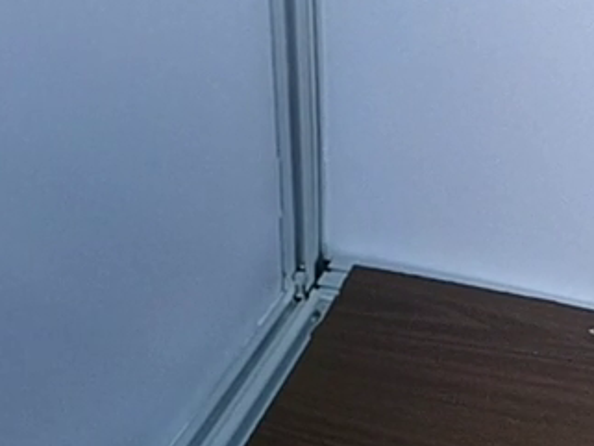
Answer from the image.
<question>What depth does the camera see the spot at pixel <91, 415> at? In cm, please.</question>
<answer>Looking through the camera, the spot at pixel <91, 415> is about 29.8cm away.</answer>
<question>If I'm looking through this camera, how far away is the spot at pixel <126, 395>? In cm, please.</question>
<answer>Measured from the camera, the spot at pixel <126, 395> is 32.8cm away.</answer>
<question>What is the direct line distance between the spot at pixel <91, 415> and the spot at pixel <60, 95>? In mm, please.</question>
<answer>The distance separating the spot at pixel <91, 415> and the spot at pixel <60, 95> is roughly 162mm.</answer>
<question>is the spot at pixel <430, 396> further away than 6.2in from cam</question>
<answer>Yep</answer>
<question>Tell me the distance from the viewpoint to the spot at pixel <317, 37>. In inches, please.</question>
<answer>The depth of the spot at pixel <317, 37> is 19.3in.</answer>
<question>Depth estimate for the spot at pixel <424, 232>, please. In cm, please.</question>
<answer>Relative to the camera, the spot at pixel <424, 232> sits at a depth of 52.7cm.</answer>
